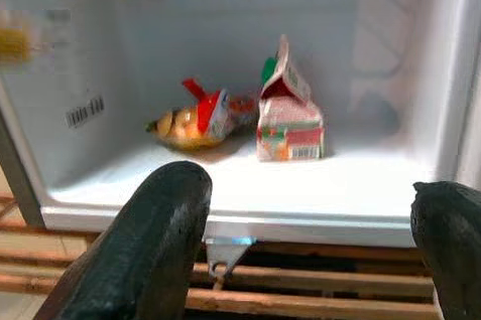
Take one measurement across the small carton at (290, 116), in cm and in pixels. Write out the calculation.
Actual size ~ 10.9 cm
Endpoints: (290, 54), (290, 160)
Size in the image = 160 - 54 = 106 px
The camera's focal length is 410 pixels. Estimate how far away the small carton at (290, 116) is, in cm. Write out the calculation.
Distance = focal length * actual size / size in the image = 410 * 10.9 / 106 = 42.2 cm
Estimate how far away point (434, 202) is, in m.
0.090
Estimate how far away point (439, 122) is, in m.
0.304
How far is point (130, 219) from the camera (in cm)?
7.1
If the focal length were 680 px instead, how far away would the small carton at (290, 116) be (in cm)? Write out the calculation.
Distance = focal length * actual size / size in the image = 680 * 10.9 / 106 = 69.9 cm
